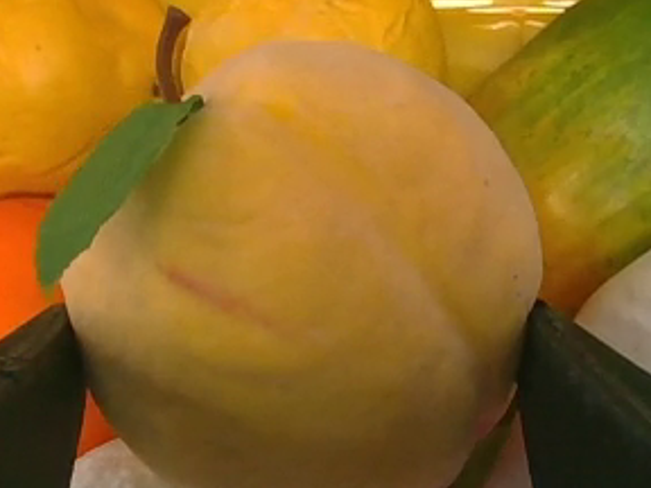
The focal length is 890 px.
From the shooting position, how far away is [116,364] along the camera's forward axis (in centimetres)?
12.8

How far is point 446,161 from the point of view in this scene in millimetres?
125

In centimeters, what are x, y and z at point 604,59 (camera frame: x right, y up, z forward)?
(5.5, 3.6, 17.5)

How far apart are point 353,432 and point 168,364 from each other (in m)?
0.027

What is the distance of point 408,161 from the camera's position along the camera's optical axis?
12.2cm

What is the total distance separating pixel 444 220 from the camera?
0.404ft

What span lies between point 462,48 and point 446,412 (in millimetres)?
124

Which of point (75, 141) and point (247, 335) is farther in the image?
point (75, 141)

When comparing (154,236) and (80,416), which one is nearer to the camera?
(154,236)

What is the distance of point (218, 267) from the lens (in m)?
0.116

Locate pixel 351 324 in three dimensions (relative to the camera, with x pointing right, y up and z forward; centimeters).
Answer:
(0.3, -1.1, 11.8)

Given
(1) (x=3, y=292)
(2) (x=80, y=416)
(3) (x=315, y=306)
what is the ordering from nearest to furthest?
(3) (x=315, y=306) → (2) (x=80, y=416) → (1) (x=3, y=292)

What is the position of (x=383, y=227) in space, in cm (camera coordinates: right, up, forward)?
(0.8, 0.2, 11.9)

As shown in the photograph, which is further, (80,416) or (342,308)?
(80,416)

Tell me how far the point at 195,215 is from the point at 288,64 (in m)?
0.026

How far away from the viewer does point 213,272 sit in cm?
11.7

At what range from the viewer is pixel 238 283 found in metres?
0.116

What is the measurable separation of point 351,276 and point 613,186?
0.074 m

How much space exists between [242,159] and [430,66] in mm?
84

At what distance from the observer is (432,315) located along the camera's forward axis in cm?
12.3

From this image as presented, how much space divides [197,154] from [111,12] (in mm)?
89

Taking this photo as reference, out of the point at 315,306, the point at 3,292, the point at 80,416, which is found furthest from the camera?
the point at 3,292

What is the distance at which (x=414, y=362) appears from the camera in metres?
0.122
